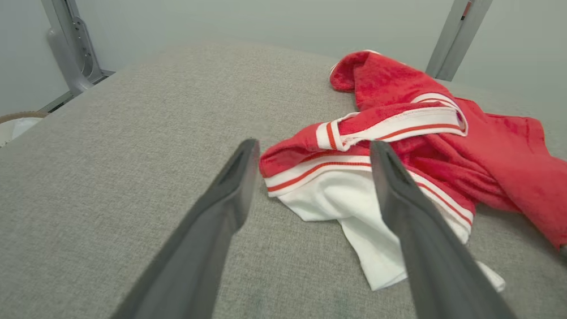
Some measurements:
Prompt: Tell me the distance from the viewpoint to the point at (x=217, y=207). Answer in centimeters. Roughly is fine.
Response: 8 centimetres

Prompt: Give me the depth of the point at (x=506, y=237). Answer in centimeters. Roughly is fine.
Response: 19 centimetres

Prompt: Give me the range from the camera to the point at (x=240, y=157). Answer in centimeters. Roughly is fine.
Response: 9 centimetres

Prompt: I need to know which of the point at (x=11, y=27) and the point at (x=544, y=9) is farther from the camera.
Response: the point at (x=11, y=27)

